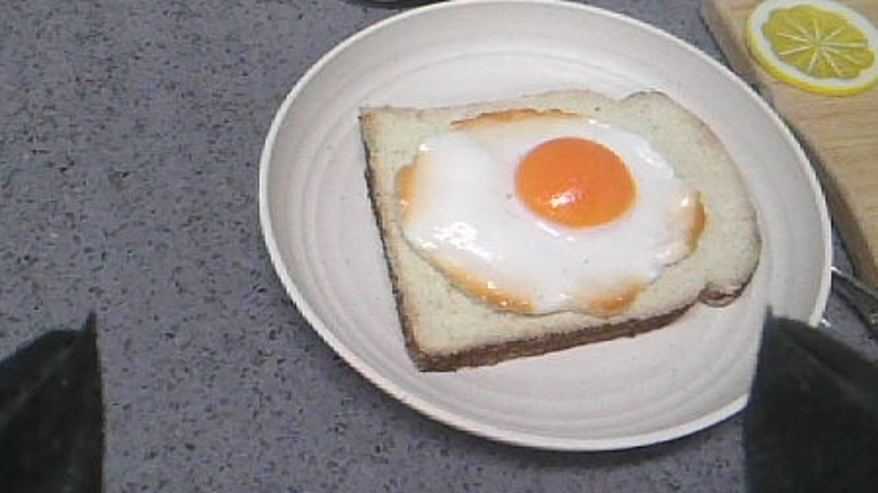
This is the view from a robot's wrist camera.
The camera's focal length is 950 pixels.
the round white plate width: 194 millimetres
